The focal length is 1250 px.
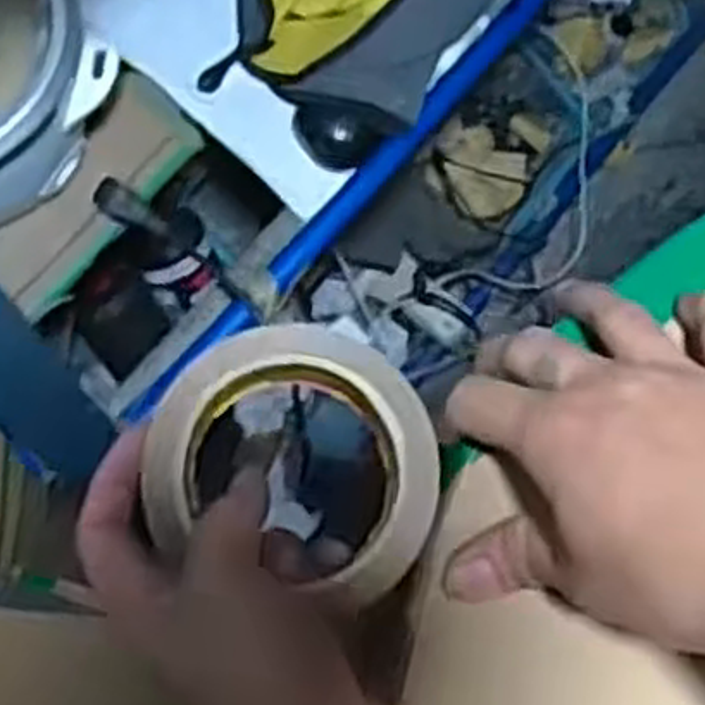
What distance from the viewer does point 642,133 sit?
173.2 centimetres

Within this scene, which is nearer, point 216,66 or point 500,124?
point 216,66

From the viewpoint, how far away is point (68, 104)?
0.806m

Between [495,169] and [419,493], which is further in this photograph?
[495,169]

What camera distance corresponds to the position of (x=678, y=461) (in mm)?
361

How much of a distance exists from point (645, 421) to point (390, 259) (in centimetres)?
111.7

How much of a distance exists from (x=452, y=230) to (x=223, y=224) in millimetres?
307

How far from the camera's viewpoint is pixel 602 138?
1572 millimetres

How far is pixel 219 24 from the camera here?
0.960 metres

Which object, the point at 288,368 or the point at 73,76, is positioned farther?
the point at 73,76

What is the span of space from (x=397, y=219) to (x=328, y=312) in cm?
14.4

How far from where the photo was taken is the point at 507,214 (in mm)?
1535

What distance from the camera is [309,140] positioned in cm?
94.6

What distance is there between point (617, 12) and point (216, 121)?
0.841 metres

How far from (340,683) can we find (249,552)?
0.055m

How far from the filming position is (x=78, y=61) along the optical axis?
0.794 meters

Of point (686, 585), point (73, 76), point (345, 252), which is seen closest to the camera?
point (686, 585)

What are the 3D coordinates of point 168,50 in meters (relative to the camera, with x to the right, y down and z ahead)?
(-0.143, -0.233, 0.956)

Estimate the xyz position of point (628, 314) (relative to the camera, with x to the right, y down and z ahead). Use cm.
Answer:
(9.6, -1.3, 43.3)

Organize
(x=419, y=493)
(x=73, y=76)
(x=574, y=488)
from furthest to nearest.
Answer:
(x=73, y=76) → (x=419, y=493) → (x=574, y=488)

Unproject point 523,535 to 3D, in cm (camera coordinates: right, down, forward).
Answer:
(5.7, 6.0, 42.3)

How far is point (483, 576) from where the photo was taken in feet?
1.420

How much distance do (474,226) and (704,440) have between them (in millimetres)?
1172
